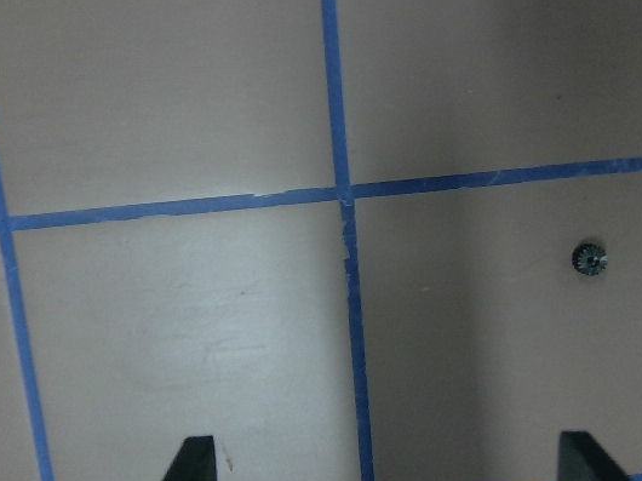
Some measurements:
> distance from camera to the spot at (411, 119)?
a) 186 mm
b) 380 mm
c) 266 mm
b
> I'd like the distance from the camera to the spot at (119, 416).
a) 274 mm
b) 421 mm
b
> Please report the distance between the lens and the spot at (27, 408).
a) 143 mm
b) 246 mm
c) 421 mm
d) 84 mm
c
